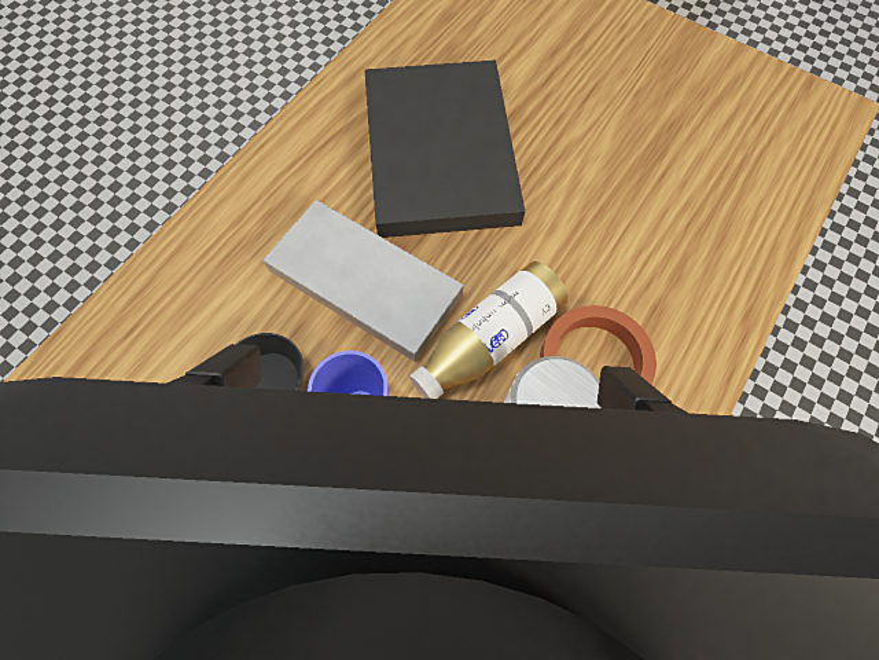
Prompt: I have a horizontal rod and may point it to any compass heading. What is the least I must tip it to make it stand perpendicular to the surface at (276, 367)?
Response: ~90°.

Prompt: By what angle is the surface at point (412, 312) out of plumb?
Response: ~90°.

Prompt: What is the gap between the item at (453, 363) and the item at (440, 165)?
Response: ~5.9cm.

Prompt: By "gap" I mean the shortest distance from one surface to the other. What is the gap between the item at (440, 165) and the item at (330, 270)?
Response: ~0.7cm.

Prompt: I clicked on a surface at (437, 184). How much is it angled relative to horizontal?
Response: ~0°.

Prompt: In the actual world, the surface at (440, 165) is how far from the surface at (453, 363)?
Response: ~21.9cm.

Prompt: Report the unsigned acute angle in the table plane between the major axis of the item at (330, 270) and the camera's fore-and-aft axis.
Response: ~58°.

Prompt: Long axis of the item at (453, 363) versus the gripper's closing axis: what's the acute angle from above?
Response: ~44°.

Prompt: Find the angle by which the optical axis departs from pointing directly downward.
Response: ~22°.

